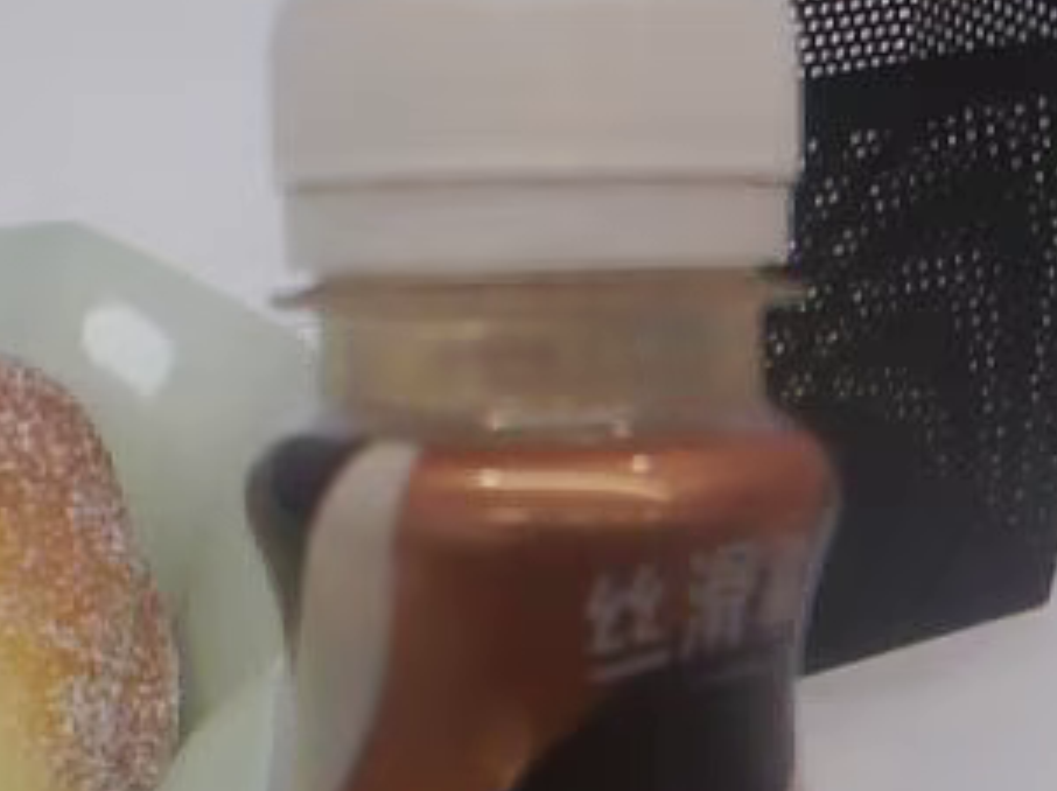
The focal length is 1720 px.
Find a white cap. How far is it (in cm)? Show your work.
Position in the image: (495, 106)
Edge pixels: (273, 110), (798, 98)
Span in pixels = sqrt((798 - 273)**2 + (110 - 98)**2) = 525 px
Physical span ~ 2.9 cm
Depth = focal length * physical span / span in pixels = 1720 * 2.9 / 525 = 9.5 cm
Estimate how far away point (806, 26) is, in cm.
30.9
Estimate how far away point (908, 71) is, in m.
0.238
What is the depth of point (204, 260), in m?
0.421
